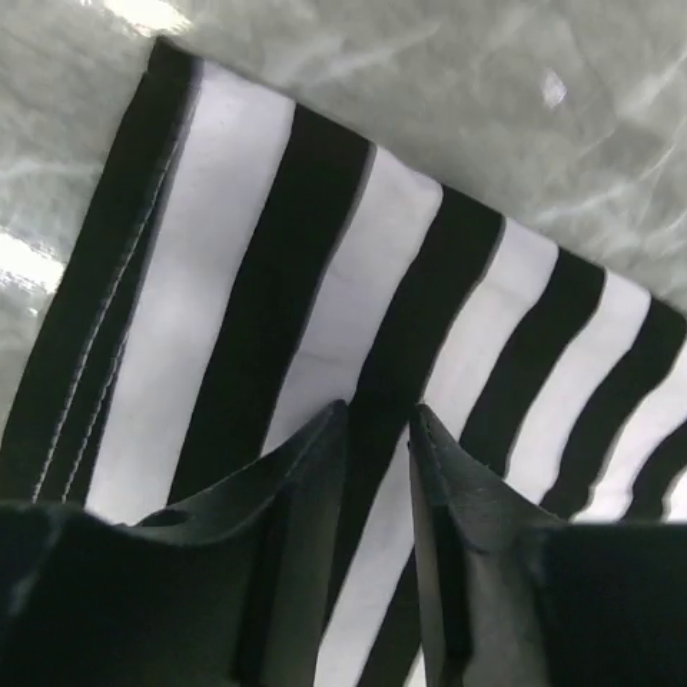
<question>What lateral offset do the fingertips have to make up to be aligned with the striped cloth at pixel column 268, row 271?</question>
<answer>0.023 m left, roughly.</answer>
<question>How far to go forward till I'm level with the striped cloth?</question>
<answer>0.013 m forward.</answer>
